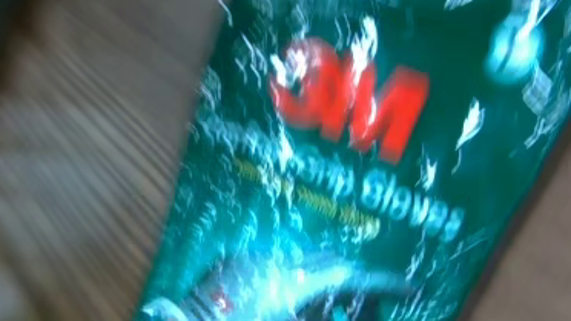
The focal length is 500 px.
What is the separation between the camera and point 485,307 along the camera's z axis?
0.200 m

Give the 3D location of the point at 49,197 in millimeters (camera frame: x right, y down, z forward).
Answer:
(-137, 21, 274)

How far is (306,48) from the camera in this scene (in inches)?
8.07

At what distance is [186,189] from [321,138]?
0.071 meters

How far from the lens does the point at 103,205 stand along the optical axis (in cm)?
26.0

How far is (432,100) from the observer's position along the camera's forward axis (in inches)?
7.52

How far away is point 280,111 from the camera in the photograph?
0.210 m

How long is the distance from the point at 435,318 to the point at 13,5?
10.95 inches

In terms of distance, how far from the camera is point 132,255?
0.836 ft

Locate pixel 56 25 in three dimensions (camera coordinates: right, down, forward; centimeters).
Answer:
(-13.0, -7.7, 26.9)

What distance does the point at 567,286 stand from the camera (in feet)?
0.626

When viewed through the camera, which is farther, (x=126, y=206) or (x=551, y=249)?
(x=126, y=206)

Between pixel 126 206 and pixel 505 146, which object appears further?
pixel 126 206

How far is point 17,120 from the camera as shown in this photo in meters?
0.281

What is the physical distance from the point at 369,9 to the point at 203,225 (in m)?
0.115

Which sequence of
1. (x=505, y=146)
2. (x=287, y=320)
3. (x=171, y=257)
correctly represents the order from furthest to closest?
1. (x=171, y=257)
2. (x=287, y=320)
3. (x=505, y=146)

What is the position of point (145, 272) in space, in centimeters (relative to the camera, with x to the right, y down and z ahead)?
(-7.4, 5.9, 25.2)

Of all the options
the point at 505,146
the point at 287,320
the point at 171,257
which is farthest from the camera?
the point at 171,257

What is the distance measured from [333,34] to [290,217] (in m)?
0.076

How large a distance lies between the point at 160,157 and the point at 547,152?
0.166 m

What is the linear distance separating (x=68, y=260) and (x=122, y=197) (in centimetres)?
5.5

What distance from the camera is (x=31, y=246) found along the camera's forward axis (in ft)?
0.917

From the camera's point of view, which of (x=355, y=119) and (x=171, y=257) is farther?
(x=171, y=257)
